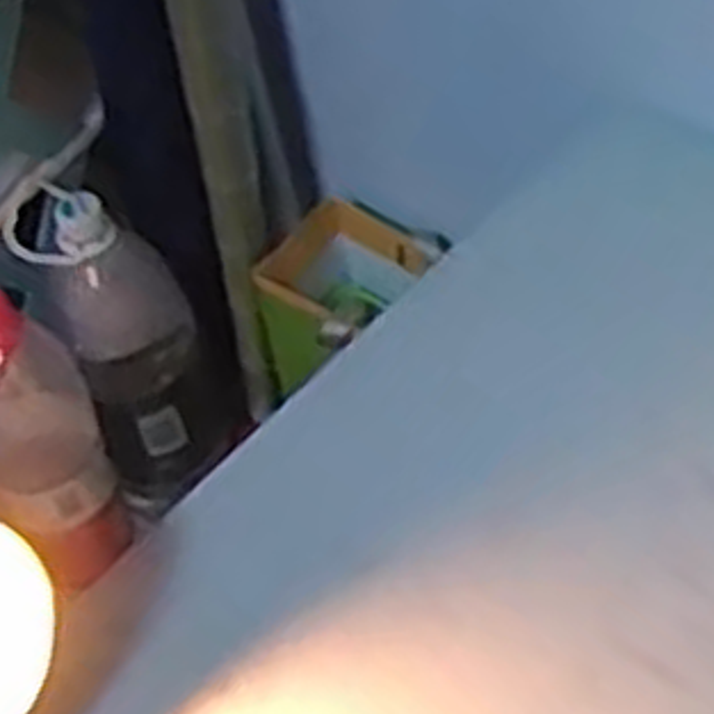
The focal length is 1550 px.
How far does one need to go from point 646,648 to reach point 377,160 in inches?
21.03

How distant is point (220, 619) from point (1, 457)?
0.420 meters

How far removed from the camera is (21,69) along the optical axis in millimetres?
951

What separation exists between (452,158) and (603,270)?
0.351m

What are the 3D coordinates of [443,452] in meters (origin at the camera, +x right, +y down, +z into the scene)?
(0.039, 0.042, 0.711)

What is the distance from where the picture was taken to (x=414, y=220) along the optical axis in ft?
3.734

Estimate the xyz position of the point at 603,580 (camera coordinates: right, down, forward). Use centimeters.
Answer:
(10.0, 9.0, 65.7)

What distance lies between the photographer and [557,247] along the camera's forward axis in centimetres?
77.6

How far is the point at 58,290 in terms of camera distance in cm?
100.1

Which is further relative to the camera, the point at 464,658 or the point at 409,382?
the point at 409,382

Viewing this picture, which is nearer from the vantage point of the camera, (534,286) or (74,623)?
(74,623)

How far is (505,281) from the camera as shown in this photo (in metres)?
0.760

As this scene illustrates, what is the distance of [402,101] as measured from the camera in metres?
1.074

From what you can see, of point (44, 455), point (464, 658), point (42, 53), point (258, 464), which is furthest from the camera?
point (44, 455)

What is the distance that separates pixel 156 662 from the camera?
0.657 meters

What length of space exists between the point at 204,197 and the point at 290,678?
1.497 feet

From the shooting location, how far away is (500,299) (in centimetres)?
75.5

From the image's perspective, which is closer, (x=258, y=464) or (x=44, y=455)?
(x=258, y=464)

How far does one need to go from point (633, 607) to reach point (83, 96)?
51.0 cm

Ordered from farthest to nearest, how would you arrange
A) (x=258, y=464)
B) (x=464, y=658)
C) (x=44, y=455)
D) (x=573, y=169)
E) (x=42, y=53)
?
1. (x=44, y=455)
2. (x=42, y=53)
3. (x=573, y=169)
4. (x=258, y=464)
5. (x=464, y=658)

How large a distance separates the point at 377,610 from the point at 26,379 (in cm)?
44.7

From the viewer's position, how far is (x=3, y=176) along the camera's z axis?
98.8 cm

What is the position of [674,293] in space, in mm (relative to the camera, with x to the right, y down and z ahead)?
(153, -32, 762)
